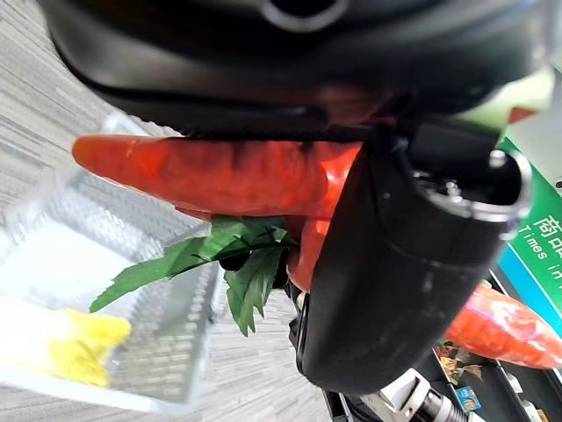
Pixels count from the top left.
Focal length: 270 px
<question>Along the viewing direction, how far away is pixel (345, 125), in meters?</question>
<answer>0.063</answer>
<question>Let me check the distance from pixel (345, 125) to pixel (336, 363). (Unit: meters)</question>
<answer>0.067</answer>
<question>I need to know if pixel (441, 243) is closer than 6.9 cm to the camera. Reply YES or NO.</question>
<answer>YES.</answer>
